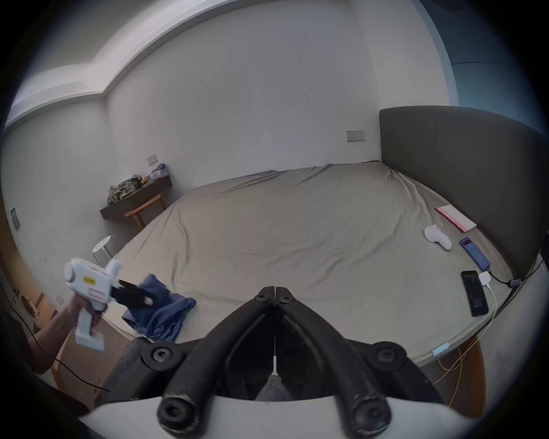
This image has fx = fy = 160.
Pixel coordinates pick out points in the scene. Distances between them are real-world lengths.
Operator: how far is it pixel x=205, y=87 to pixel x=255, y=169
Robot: approx 0.980 m
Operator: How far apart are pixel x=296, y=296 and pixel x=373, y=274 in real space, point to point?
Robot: About 0.215 m.
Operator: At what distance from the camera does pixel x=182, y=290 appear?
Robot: The camera is 0.436 m from pixel x=182, y=290.
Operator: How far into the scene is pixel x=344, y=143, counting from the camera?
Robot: I'd estimate 1.271 m.
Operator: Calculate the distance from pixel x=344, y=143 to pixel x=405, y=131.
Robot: Looks like 0.581 m.
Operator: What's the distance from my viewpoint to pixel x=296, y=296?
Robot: 0.375 m.
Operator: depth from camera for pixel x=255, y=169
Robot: Pixel x=255, y=169 sits about 1.497 m away.
